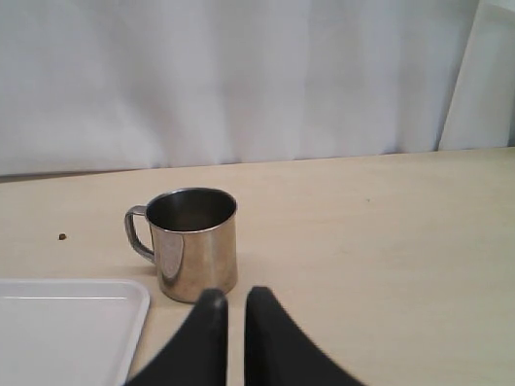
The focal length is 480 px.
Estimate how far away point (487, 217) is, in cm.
54.3
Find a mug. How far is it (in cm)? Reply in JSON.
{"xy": [191, 221], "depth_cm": 46.7}
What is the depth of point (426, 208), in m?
0.567
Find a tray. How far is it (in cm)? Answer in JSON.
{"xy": [12, 355], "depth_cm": 38.9}
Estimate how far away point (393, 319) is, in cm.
40.3
